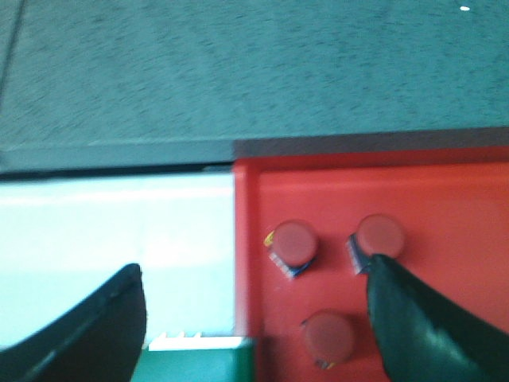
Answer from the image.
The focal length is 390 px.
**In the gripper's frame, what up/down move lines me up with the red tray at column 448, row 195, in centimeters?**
Move the gripper 7.9 centimeters down.

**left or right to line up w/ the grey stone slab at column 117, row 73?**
left

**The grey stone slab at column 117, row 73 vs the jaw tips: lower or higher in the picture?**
In the picture, the grey stone slab at column 117, row 73 appears higher than the jaw tips.

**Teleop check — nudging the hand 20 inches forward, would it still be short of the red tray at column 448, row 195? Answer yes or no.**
no

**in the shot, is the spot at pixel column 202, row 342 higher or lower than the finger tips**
The spot at pixel column 202, row 342 is lower in the shot.

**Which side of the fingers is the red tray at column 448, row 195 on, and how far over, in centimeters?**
For the red tray at column 448, row 195: 18.9 centimeters right.

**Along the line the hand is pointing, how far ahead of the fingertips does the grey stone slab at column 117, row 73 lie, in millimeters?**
Close to 283 millimeters.

